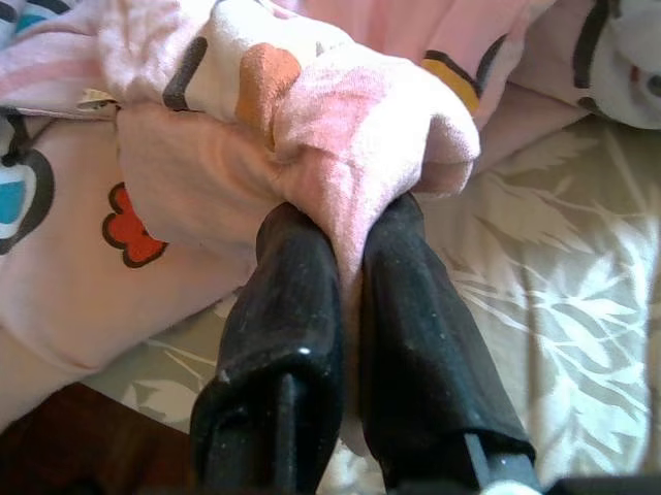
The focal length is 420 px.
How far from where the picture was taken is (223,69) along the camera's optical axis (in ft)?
0.345

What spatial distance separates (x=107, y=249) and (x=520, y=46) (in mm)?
240

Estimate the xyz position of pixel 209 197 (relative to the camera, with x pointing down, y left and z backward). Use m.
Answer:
(-0.014, 0.034, -0.121)

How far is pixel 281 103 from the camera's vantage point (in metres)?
0.086

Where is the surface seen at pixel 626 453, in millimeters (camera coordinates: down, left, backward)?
(127, -183, -247)

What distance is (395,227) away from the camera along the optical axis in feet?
0.222

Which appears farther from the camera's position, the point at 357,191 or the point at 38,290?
the point at 38,290

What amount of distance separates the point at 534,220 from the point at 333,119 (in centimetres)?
24.6

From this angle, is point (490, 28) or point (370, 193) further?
point (490, 28)

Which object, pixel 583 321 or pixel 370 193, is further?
pixel 583 321

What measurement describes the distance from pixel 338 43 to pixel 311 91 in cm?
2.2

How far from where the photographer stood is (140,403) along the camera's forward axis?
11.23 inches

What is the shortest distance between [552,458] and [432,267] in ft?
0.807

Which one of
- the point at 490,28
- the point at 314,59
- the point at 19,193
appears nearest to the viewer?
the point at 314,59

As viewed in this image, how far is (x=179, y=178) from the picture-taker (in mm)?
127

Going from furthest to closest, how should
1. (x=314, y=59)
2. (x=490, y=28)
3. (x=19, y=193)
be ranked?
(x=19, y=193)
(x=490, y=28)
(x=314, y=59)

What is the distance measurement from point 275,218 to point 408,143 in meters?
0.028

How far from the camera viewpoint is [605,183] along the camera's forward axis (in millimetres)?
286

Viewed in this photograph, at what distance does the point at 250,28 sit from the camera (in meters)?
0.103

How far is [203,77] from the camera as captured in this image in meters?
0.114

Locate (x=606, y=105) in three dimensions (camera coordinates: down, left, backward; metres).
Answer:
(-0.088, -0.178, -0.256)

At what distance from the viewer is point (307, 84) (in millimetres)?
84
